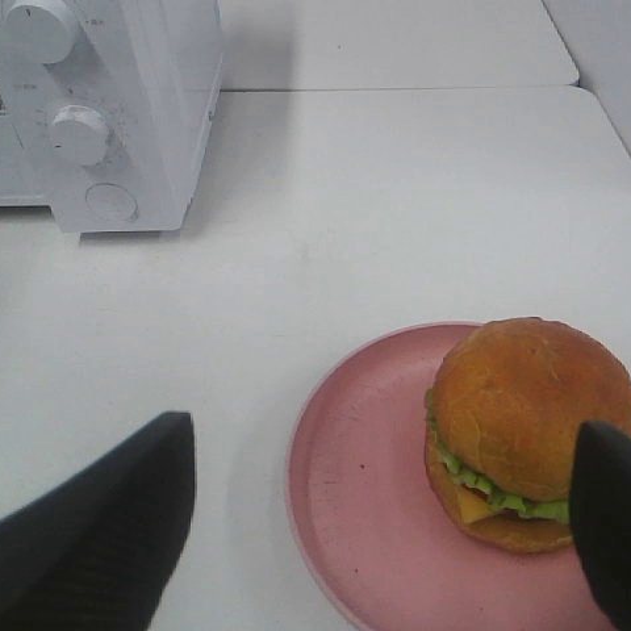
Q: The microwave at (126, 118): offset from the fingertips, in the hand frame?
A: Left 16.8 cm / up 2.3 cm / forward 35.5 cm.
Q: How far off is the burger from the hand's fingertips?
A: 19.3 cm.
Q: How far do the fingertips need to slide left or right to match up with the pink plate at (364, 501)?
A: Left 1.1 cm.
